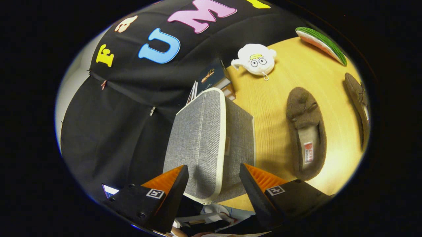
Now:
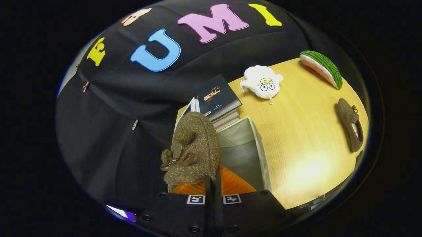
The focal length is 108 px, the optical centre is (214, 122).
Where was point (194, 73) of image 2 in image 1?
[198, 60]
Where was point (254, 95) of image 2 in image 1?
[249, 73]
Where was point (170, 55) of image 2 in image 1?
[172, 48]
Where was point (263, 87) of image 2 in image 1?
[254, 63]
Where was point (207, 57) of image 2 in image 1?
[206, 43]
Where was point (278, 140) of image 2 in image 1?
[269, 118]
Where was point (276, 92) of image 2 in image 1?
[269, 67]
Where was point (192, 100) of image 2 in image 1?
[194, 84]
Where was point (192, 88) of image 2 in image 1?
[197, 73]
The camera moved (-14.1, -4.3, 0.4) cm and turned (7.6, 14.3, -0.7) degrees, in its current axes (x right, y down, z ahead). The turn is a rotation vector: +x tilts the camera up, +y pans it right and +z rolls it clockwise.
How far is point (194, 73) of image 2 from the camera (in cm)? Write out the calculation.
Same point in image 1: (198, 60)
Lens distortion: too large to triangulate
Estimated depth ≈ 68.3 cm
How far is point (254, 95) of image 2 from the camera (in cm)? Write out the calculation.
Same point in image 1: (249, 73)
Lens distortion: too large to triangulate
Estimated depth ≈ 50.5 cm
